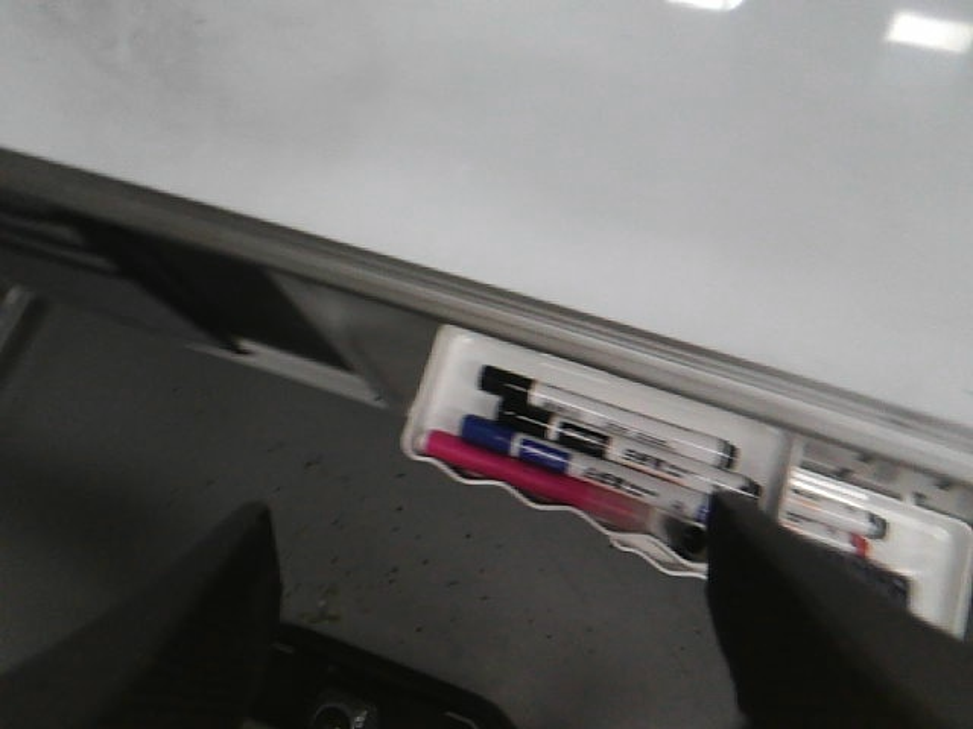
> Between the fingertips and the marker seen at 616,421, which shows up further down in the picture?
the fingertips
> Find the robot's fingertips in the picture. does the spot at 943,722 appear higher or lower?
lower
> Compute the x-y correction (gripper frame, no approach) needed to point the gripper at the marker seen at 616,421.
0.071 m right / 0.108 m down
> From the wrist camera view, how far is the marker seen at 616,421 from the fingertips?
roughly 0.296 m
